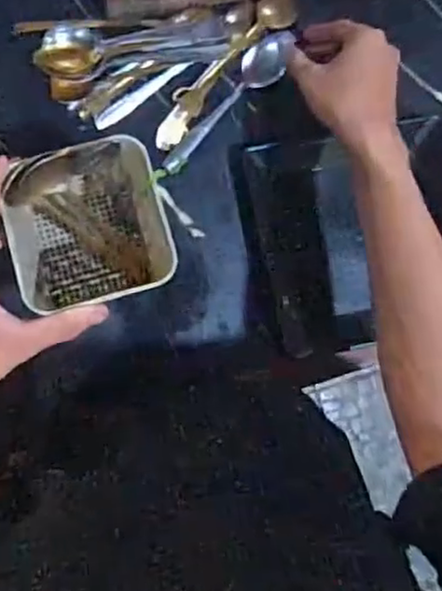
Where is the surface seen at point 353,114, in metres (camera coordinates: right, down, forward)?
(0.104, -0.145, 0.518)

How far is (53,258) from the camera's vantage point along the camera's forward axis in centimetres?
58.1

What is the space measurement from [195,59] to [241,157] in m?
0.104

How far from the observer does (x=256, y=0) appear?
611 millimetres

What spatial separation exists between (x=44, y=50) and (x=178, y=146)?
0.503 feet

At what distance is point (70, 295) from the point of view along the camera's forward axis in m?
0.583

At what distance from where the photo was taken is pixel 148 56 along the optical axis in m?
0.593

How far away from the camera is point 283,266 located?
0.624 meters

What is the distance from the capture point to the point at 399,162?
0.512m

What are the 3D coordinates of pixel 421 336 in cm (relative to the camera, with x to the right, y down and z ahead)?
(13.5, 2.5, 47.5)

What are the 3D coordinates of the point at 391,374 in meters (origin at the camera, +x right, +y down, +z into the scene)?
(0.114, 0.051, 0.479)

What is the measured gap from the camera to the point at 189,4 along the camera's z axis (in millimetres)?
587

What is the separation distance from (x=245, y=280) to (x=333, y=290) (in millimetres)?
80

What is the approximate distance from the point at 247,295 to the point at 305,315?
5.5 cm

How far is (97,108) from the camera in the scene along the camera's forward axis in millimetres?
592

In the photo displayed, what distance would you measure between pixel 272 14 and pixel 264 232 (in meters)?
0.214

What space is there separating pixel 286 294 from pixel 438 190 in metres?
0.177

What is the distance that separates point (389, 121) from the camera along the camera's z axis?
1.747ft
